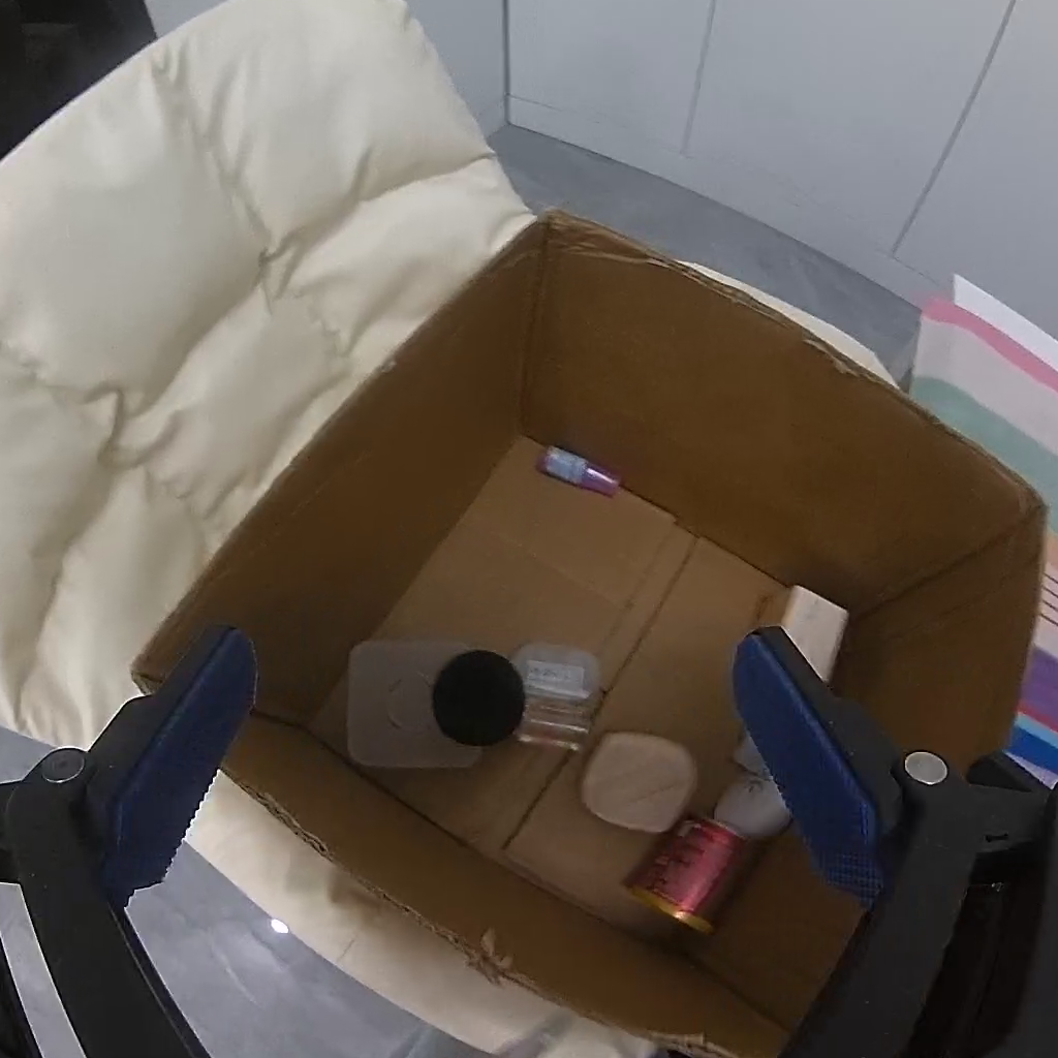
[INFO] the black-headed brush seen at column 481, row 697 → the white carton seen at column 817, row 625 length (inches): 8
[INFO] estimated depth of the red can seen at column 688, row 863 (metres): 0.30
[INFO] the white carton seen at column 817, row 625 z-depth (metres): 0.35
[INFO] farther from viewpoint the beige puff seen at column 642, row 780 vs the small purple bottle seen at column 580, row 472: small purple bottle
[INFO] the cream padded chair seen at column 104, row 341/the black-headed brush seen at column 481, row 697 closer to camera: cream padded chair
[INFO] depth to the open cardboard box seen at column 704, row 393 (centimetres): 33
